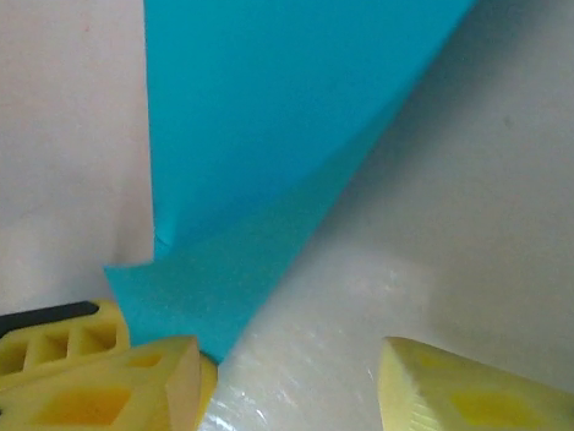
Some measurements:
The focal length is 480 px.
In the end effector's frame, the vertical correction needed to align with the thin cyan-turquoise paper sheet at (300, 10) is 2.4 inches up.
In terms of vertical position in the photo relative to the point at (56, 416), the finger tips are further up.
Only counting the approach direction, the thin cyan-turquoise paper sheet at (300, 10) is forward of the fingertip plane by 1.4 inches.
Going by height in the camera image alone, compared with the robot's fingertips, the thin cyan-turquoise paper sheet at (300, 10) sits higher.
